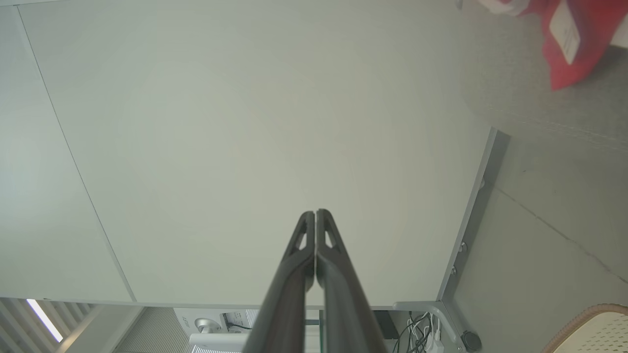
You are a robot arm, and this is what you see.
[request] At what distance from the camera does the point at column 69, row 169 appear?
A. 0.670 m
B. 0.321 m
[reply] A
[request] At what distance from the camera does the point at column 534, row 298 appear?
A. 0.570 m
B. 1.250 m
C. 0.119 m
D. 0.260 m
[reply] A
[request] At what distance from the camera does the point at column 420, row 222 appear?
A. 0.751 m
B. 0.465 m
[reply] A
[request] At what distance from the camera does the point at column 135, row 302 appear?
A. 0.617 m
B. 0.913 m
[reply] B
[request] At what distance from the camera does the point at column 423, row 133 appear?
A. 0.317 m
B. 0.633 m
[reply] B
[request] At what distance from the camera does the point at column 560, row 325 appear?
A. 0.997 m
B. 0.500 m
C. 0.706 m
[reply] B
